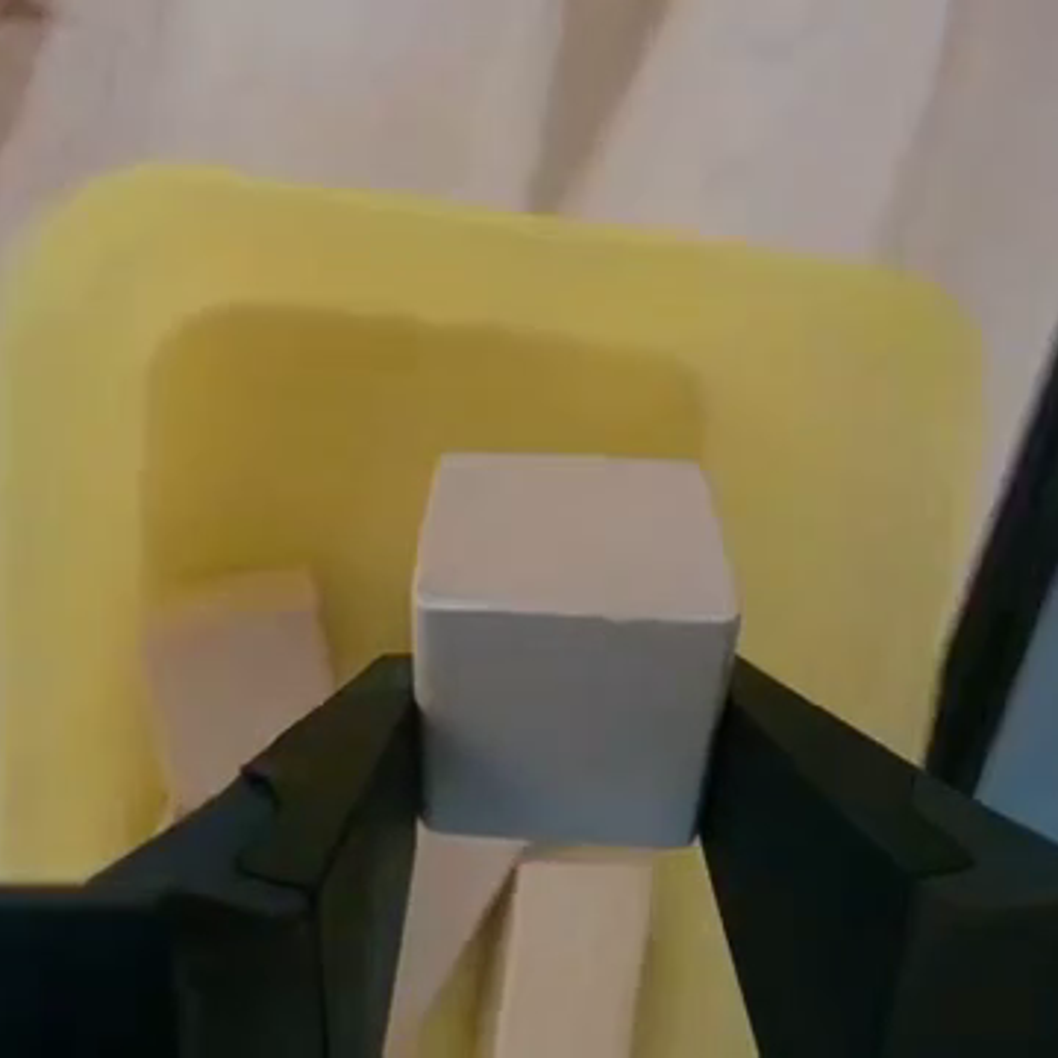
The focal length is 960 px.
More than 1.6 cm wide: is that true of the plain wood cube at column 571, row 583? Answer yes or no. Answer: Yes.
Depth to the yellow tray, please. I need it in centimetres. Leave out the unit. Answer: 16.9
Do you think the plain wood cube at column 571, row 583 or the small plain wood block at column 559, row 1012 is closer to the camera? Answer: plain wood cube
